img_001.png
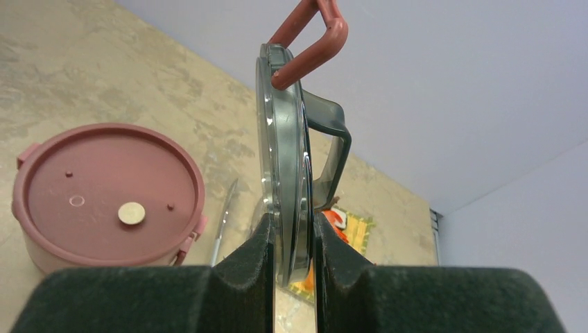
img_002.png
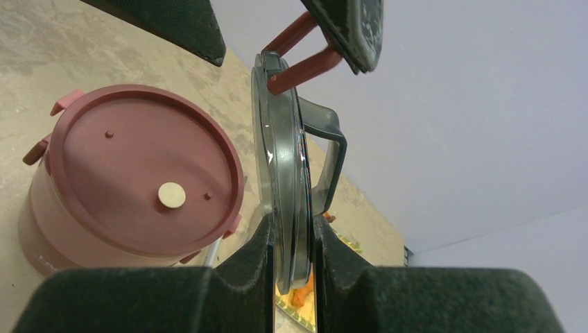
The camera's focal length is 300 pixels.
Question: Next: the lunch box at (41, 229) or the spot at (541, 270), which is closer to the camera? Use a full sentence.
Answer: Looking at the lunch box at (41, 229) and the spot at (541, 270), the camera sits closer to the lunch box at (41, 229).

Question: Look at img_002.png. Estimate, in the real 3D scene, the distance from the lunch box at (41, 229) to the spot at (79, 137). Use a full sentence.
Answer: The segment joining the lunch box at (41, 229) and the spot at (79, 137) has a length of 76 millimeters.

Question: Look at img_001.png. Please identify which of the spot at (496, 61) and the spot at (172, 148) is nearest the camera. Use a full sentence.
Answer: Between the spot at (496, 61) and the spot at (172, 148), the lens is nearest to the spot at (172, 148).

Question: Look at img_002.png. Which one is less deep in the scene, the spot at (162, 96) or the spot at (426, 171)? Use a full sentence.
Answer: Of the spot at (162, 96) and the spot at (426, 171), nearest the camera position is the spot at (162, 96).

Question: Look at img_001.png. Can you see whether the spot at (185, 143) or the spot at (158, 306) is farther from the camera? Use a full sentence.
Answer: Between the spot at (185, 143) and the spot at (158, 306), the more distant from the lens is the spot at (185, 143).

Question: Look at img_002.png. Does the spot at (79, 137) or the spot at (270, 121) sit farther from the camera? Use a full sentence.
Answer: Of the spot at (79, 137) and the spot at (270, 121), the one sitting further away is the spot at (79, 137).

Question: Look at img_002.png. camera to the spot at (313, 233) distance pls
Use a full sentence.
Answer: The camera is separated from the spot at (313, 233) by 116 millimeters.

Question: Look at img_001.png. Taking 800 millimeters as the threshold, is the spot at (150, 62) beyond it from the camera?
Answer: nope

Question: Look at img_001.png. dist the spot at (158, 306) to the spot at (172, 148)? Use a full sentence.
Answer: In the real scene, the spot at (158, 306) and the spot at (172, 148) are separated by 311 millimeters, point to point.

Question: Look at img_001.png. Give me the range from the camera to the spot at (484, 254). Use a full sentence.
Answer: The spot at (484, 254) lies at roughly 696 millimeters from the camera.

